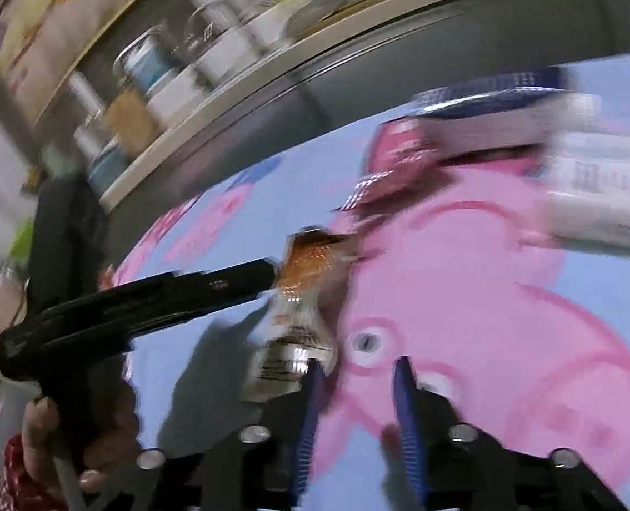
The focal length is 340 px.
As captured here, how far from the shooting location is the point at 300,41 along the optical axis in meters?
0.62

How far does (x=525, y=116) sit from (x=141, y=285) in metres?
0.24

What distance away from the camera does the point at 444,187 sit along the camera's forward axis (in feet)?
0.76

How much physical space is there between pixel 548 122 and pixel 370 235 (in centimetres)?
15.0

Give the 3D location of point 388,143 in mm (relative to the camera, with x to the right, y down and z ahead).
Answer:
(71, -115, 330)

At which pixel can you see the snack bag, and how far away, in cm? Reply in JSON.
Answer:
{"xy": [296, 312], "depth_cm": 20.7}

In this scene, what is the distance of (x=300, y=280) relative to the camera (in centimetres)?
21.9

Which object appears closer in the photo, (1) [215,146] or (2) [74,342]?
(2) [74,342]

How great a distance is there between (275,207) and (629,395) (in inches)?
14.06

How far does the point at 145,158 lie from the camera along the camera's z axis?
2.548 feet

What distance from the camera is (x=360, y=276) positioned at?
224 millimetres

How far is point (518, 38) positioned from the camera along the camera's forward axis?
1.765 feet

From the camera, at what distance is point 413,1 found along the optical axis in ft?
1.73

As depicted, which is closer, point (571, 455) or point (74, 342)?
point (571, 455)

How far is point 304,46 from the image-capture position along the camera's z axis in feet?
1.99

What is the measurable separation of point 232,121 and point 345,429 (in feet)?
2.34

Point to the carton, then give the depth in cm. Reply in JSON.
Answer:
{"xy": [490, 96], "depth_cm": 18.9}

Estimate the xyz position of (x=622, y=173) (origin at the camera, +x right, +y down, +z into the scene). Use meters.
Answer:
(0.144, -0.045, 0.111)

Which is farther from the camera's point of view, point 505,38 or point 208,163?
point 208,163
